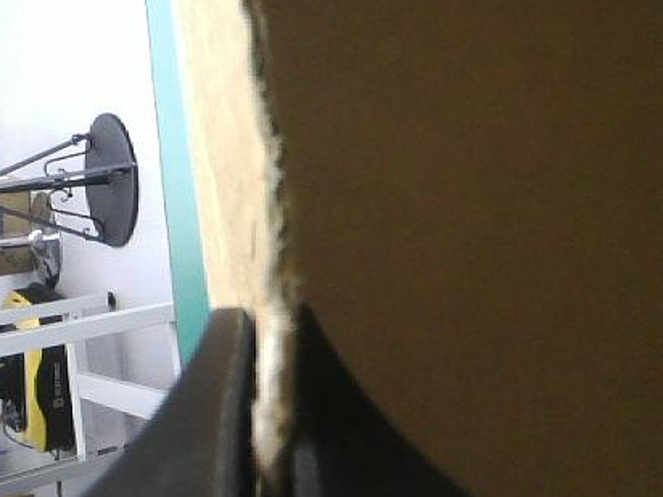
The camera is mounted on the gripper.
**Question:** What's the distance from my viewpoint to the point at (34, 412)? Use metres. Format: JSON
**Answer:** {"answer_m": 3.37}

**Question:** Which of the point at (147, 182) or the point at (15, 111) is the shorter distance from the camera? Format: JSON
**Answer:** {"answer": "point at (147, 182)"}

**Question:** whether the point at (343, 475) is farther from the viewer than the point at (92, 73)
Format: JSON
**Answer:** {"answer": false}

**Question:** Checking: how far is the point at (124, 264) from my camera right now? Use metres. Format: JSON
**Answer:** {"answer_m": 3.08}

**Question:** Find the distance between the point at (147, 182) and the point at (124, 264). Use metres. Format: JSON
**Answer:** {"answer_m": 0.39}

